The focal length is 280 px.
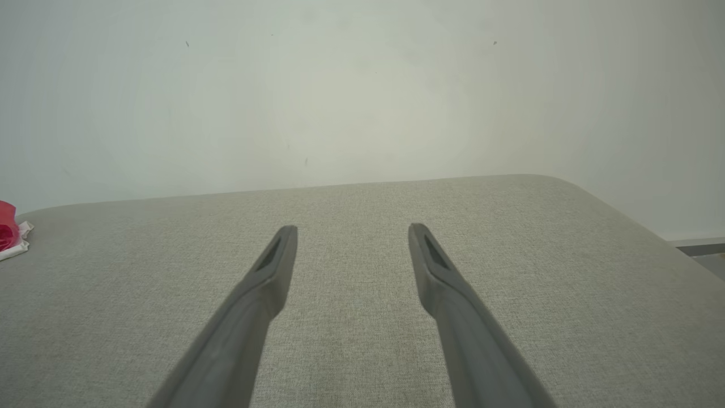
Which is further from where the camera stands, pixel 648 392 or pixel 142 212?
pixel 142 212

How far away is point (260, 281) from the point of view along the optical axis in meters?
0.082

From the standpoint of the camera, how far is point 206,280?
263mm

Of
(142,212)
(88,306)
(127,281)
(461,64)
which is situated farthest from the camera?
(461,64)

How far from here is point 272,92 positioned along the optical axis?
54.5 centimetres

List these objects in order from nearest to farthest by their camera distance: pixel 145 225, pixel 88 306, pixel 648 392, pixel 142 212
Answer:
pixel 648 392 → pixel 88 306 → pixel 145 225 → pixel 142 212

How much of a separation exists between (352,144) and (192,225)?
0.354 metres

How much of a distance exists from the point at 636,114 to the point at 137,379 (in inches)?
34.80

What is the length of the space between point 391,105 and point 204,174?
44.9cm

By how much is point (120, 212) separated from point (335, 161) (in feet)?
1.287

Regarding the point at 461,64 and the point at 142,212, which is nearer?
the point at 142,212

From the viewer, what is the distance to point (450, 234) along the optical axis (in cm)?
30.5

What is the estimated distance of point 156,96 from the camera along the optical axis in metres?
0.549

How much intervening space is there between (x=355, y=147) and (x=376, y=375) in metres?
0.494

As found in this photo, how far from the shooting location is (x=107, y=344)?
8.28 inches

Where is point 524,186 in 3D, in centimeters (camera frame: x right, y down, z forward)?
(24.4, -6.0, 41.6)

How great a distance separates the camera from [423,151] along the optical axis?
1.953 ft

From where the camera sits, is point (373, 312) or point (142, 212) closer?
point (373, 312)

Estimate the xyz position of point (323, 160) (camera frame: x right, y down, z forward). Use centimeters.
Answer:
(-9.2, -14.5, 61.0)

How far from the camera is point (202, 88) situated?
542 millimetres

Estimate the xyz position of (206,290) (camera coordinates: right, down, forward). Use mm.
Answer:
(-147, 60, 253)

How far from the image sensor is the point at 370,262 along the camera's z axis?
27.1cm

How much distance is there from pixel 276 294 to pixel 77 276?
34.2 centimetres
